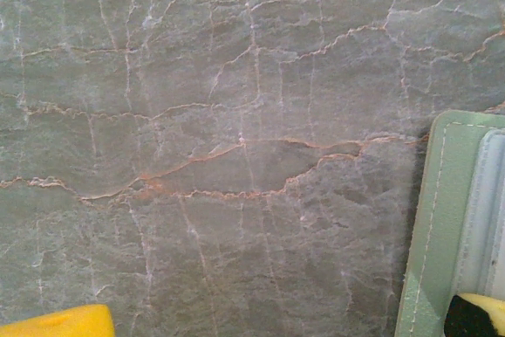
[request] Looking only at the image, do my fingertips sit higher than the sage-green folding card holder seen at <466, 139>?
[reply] no
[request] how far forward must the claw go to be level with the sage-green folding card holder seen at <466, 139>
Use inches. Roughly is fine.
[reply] 1
